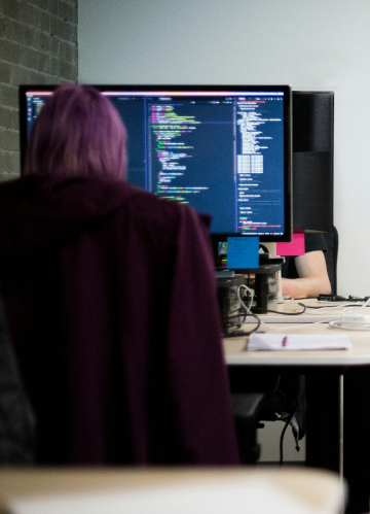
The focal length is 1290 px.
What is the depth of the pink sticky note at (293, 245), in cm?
346.1
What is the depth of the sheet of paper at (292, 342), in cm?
286.6
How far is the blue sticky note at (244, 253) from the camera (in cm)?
318.6
